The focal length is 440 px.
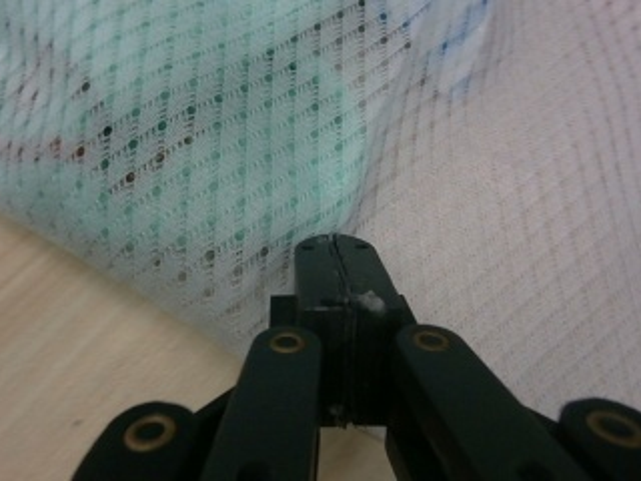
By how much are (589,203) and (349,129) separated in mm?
88

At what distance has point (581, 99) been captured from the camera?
162 mm

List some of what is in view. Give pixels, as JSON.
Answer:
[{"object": "green garment", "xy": [203, 131]}]

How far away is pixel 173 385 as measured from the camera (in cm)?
13.8

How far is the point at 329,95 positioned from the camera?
147 millimetres

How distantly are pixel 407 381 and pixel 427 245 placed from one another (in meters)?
0.089

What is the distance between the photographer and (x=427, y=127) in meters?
0.156

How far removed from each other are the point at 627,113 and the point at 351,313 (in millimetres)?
145

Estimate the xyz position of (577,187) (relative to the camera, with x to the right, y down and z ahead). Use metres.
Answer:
(0.090, -0.019, 0.157)

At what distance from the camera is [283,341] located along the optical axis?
0.074 meters

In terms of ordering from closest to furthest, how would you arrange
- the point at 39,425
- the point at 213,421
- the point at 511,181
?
the point at 213,421, the point at 39,425, the point at 511,181

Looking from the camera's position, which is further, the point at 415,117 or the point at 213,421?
the point at 415,117

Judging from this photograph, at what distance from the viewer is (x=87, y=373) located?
0.445 feet

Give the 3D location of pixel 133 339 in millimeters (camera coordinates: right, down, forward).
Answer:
(-62, 33, 140)

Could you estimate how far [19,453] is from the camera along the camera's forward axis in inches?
5.04

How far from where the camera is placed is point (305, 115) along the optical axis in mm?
147

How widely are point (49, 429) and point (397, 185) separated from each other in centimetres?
13.8

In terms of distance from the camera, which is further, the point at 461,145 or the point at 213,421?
the point at 461,145
